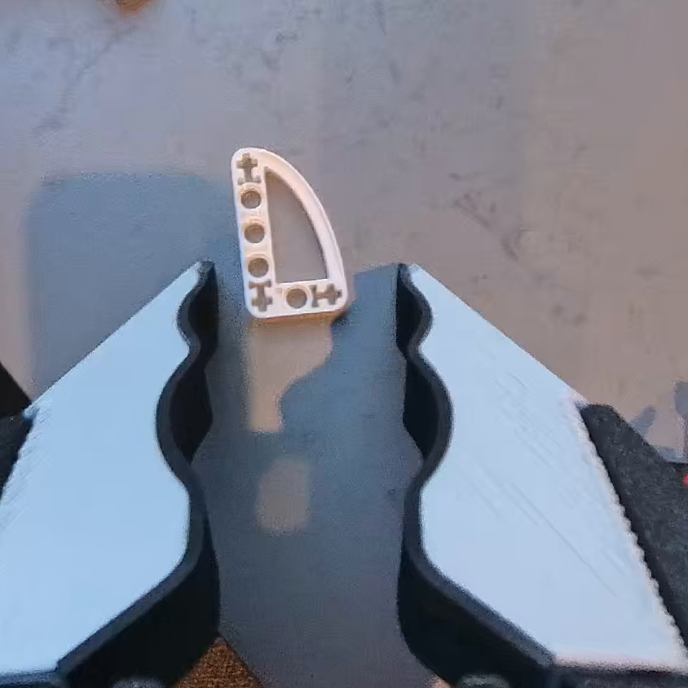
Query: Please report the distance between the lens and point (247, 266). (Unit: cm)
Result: 15.2
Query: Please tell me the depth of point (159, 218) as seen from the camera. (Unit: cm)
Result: 15.3
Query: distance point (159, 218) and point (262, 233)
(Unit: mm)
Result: 24
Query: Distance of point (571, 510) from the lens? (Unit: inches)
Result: 3.2
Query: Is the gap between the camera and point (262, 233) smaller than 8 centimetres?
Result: No.
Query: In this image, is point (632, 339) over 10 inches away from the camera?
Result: No.
